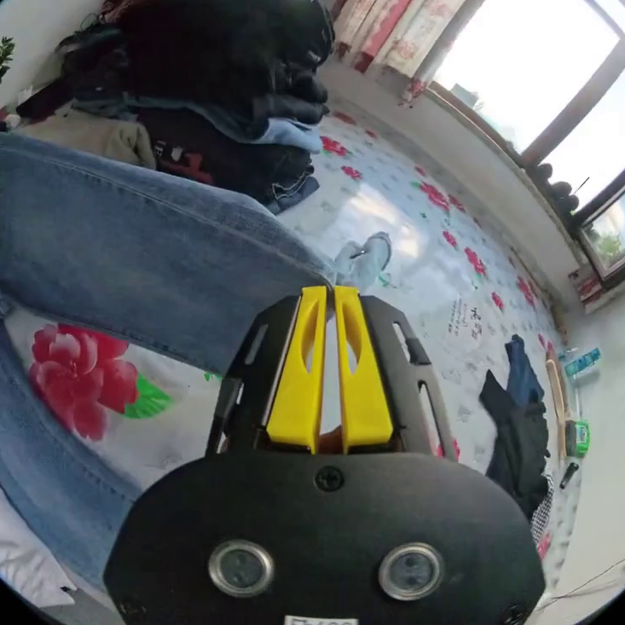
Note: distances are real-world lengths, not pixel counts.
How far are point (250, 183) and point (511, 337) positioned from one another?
3.565 feet

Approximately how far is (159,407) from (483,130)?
6.217ft

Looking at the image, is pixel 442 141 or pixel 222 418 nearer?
pixel 222 418

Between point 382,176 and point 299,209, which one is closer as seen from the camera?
point 299,209

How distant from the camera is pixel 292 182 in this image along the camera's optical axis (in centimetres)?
56.5

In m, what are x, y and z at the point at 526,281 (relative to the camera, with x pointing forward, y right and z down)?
(1.162, 1.381, -0.169)

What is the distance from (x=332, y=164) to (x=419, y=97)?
2.827 feet

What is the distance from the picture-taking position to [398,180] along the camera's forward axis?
93.2cm

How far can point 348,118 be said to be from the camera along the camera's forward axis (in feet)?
3.59

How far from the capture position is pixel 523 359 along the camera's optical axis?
0.72m

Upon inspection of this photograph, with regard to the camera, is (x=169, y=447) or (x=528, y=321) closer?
(x=169, y=447)

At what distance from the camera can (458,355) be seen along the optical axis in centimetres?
60.9

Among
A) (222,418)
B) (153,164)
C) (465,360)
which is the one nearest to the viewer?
(222,418)

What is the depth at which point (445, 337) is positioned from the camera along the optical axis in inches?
24.34

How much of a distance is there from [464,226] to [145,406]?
1.39 metres

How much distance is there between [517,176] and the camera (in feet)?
3.19

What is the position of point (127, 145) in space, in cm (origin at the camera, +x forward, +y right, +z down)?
(37.5, -44.4, -37.9)

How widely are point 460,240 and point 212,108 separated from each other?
3.500 ft

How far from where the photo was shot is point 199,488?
44 mm

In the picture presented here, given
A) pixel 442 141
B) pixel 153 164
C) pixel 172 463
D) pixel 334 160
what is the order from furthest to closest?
pixel 442 141 > pixel 334 160 > pixel 153 164 > pixel 172 463

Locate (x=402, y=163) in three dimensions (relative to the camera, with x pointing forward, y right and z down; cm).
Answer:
(105.8, 47.9, -78.3)

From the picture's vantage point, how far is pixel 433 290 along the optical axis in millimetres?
682

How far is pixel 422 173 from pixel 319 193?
0.85 metres
